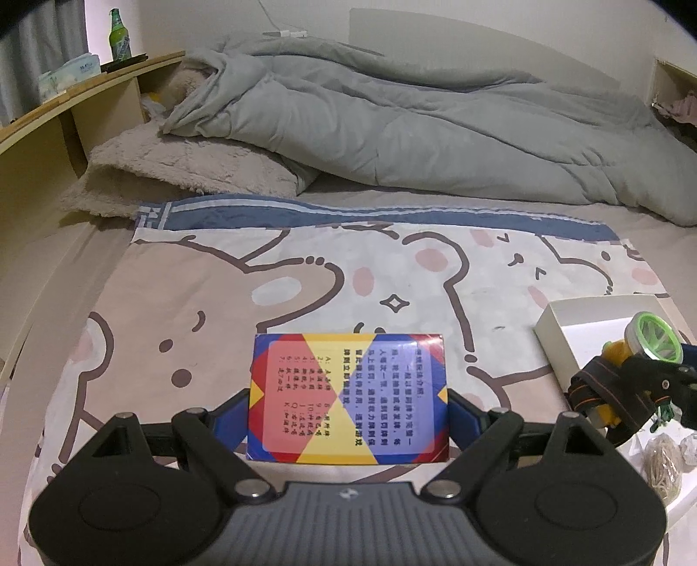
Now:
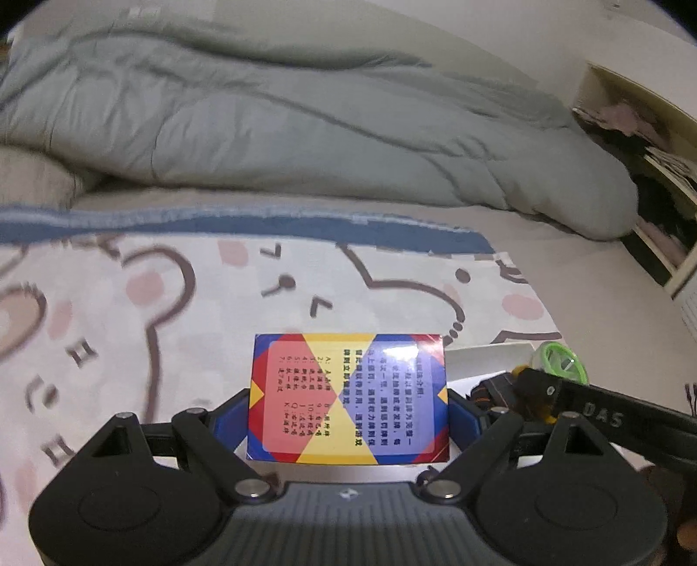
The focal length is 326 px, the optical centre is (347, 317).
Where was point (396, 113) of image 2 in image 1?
[539, 132]
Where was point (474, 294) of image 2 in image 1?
[615, 268]
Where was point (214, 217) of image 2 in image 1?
[445, 212]
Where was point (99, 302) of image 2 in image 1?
[396, 268]
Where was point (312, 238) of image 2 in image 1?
[519, 229]
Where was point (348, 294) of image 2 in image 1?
[551, 266]
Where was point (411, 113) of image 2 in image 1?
[548, 132]
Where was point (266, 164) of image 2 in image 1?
[465, 174]
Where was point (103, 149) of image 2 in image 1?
[334, 154]
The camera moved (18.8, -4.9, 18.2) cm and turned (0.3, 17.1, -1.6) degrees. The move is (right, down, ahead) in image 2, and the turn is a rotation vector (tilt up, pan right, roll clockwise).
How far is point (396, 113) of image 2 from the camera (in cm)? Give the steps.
Same point in image 1: (539, 132)
Lens distortion: too large to triangulate
Estimated depth: about 51.7 cm
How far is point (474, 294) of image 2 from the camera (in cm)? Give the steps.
Same point in image 1: (615, 268)
Lens distortion: too large to triangulate
Estimated depth: about 41.6 cm
